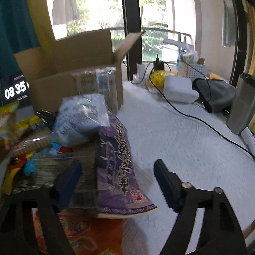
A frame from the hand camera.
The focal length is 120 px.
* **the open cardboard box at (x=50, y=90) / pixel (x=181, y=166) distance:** 35 cm
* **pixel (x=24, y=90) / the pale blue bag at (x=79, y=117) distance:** 47 cm
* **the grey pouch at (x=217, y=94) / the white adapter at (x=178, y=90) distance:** 18 cm
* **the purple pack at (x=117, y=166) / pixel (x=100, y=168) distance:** 3 cm
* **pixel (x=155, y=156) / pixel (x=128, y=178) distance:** 8 cm
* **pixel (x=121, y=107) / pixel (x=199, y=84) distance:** 29 cm
